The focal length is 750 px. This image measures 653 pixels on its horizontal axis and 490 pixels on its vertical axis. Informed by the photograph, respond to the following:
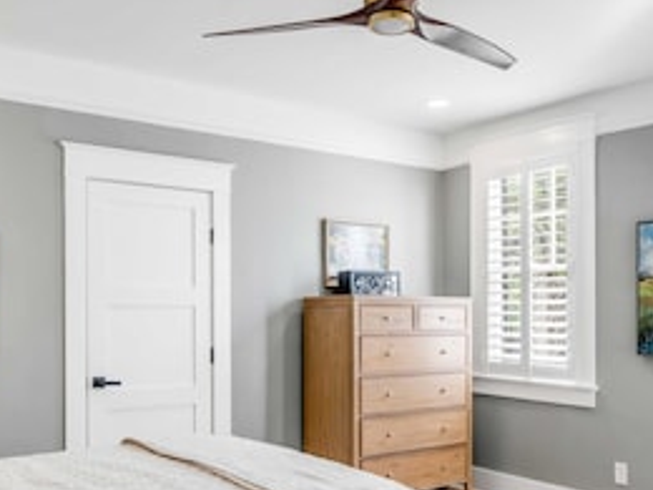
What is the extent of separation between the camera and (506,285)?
5.06 metres

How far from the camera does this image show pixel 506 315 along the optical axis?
199 inches

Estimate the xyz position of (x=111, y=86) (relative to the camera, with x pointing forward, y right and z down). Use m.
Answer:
(4.26, -1.15, -0.83)

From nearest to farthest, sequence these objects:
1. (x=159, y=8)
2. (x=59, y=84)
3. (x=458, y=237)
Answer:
1. (x=159, y=8)
2. (x=59, y=84)
3. (x=458, y=237)

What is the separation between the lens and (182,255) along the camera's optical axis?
4440 mm

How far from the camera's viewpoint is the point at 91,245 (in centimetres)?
414

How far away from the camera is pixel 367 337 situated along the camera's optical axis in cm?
444

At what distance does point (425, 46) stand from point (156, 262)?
189cm

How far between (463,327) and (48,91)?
2811 mm

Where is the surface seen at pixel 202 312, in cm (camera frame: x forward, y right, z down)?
(448, -73, 42)

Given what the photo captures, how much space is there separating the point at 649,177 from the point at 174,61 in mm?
2694

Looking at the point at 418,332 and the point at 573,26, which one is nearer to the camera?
the point at 573,26

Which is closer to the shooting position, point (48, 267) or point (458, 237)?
point (48, 267)

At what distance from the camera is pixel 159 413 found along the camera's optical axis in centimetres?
428

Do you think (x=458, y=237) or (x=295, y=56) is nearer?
(x=295, y=56)

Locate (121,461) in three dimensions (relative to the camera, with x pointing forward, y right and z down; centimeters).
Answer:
(261, -71, 77)

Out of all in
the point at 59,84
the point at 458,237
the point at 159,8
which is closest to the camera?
the point at 159,8

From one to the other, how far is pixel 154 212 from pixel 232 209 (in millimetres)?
490

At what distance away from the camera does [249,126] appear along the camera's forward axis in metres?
4.73

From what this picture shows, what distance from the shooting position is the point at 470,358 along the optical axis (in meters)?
4.98

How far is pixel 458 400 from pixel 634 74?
224 cm

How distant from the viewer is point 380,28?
272 centimetres

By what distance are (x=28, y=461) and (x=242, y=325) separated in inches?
80.8
